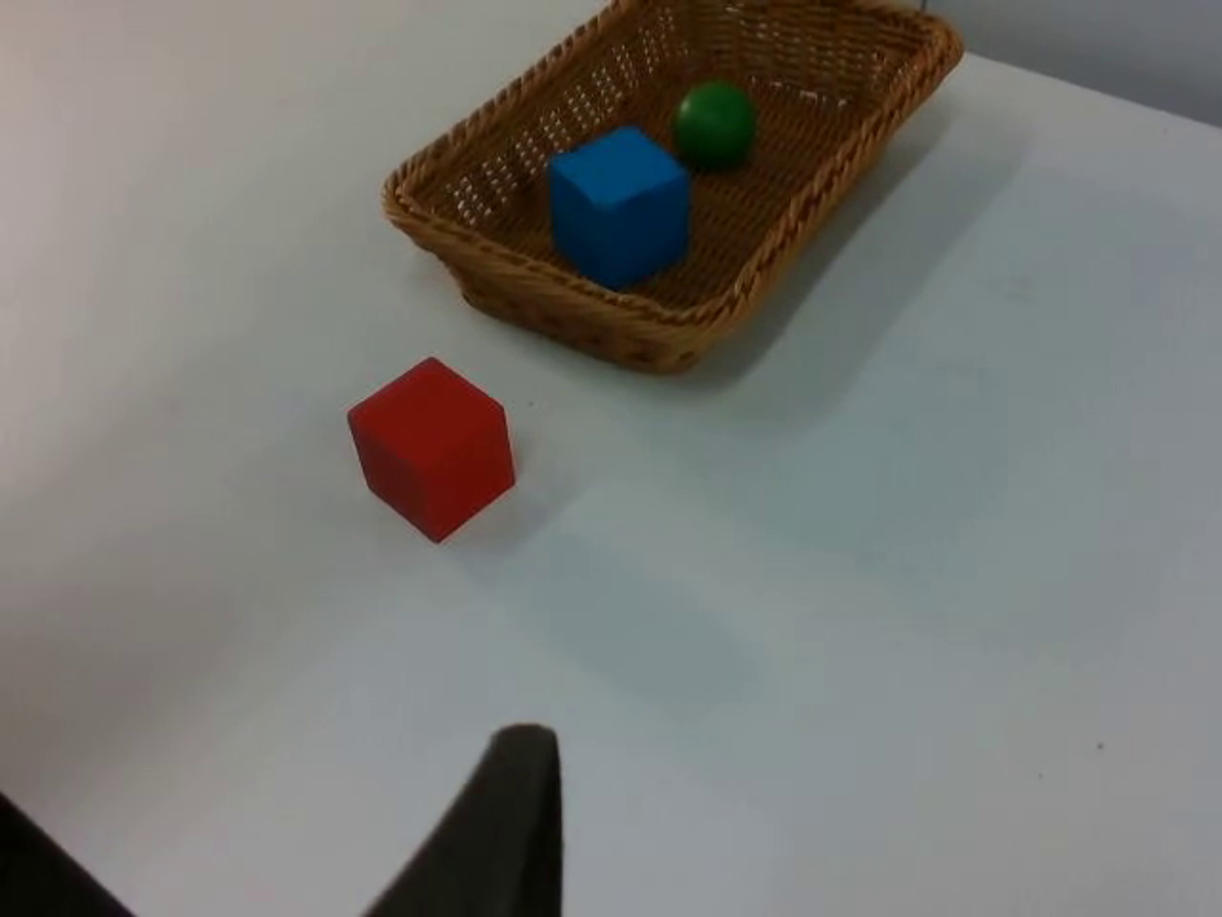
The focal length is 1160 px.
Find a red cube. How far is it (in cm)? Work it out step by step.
Pixel: (434, 449)
Endpoints: (391, 383), (479, 510)
Apparent size = sqrt((479 - 391)**2 + (510 - 383)**2) = 155 px
True size ~ 6.6 cm
Depth = focal length * true size / apparent size = 1160 * 6.6 / 155 = 49.4 cm
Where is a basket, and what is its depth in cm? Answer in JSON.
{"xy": [556, 308], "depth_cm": 53.2}
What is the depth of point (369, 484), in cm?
51.6
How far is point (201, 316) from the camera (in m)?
0.60
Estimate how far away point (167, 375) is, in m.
0.58
